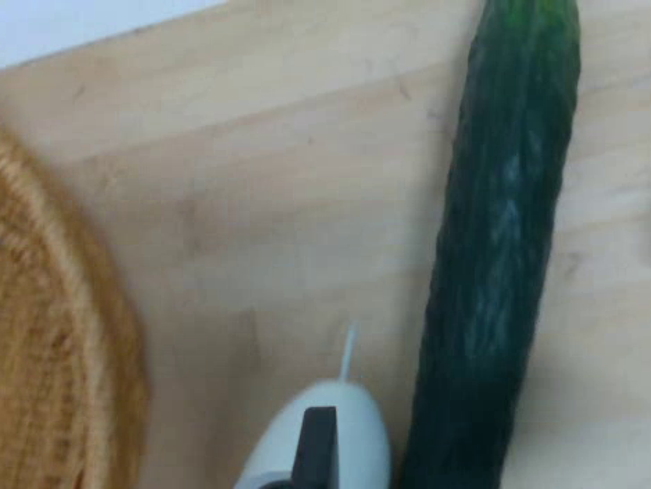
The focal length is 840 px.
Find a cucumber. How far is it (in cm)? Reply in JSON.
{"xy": [519, 93], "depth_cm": 26.2}
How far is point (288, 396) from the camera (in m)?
0.31
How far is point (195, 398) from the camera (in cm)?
31.0
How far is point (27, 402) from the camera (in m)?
0.32
